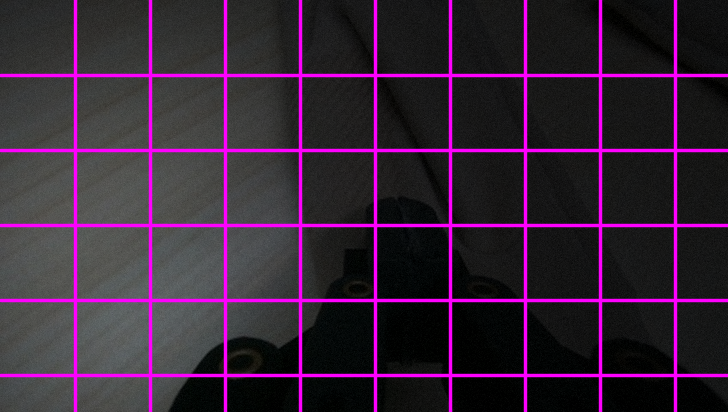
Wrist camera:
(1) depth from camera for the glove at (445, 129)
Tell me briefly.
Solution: About 4.6 in from the camera.
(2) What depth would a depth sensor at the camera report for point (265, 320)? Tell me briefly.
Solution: Estimated at 4.2 in.
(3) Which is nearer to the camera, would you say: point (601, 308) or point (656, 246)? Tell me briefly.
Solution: Point (601, 308), it seems.
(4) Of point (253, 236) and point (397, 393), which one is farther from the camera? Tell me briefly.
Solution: Point (253, 236) is more distant.
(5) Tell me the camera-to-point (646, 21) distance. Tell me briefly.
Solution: I'd say 6.6 in.
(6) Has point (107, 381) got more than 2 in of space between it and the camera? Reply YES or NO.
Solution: YES
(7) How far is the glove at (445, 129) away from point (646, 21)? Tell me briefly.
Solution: approx 5.0 in
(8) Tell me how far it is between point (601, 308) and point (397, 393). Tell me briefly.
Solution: My estimate is 2.2 in.
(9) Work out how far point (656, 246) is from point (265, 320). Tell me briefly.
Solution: 5.2 in
